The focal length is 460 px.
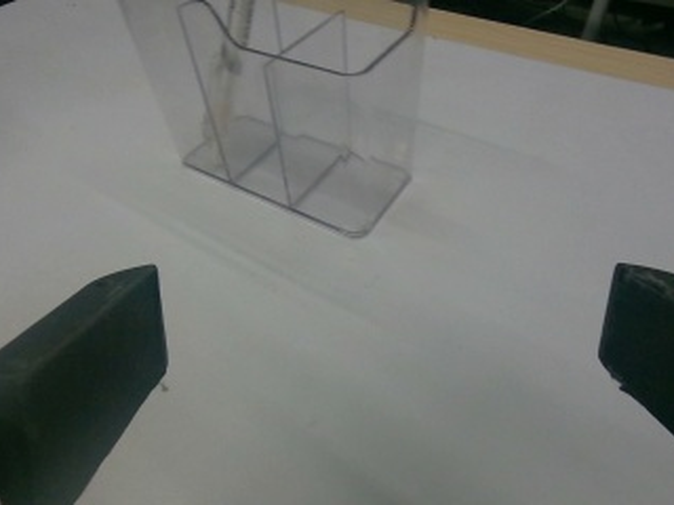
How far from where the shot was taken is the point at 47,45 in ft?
1.297

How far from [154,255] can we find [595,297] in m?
0.205

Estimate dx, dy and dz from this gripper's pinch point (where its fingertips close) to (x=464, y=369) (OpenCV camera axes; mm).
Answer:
(41, 39, 66)

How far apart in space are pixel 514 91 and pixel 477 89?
0.025 meters

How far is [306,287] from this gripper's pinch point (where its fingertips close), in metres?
0.100

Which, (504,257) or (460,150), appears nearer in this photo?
(504,257)

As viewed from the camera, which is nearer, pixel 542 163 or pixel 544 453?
pixel 544 453

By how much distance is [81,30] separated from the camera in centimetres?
41.1

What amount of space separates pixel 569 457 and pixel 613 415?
0.080ft

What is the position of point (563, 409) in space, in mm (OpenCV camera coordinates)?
(83, 57, 166)

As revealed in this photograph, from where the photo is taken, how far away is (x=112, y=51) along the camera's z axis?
37.7 cm

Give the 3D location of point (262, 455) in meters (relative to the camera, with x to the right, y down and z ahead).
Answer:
(-0.027, 0.072, 0.162)

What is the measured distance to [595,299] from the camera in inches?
7.70

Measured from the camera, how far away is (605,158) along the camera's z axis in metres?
0.254

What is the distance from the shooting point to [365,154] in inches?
7.31

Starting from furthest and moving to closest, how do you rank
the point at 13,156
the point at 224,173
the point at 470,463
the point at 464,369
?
the point at 13,156, the point at 224,173, the point at 464,369, the point at 470,463

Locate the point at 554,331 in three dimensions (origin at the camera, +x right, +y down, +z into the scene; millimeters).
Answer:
(89, 32, 187)

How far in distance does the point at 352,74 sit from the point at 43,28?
1.331 ft

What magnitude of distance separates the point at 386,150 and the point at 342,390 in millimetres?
104

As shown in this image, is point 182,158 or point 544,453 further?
point 182,158

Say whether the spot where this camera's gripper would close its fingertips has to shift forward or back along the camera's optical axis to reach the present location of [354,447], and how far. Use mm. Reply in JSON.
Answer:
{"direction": "forward", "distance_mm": 50}

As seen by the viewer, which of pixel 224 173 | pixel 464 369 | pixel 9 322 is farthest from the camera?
pixel 224 173

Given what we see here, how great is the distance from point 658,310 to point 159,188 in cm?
24.6

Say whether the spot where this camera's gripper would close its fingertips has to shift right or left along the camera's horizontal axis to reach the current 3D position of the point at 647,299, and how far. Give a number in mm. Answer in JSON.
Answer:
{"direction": "right", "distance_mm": 42}

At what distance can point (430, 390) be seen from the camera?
6.86 inches

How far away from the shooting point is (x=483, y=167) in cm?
25.6

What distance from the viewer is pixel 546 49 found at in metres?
0.382
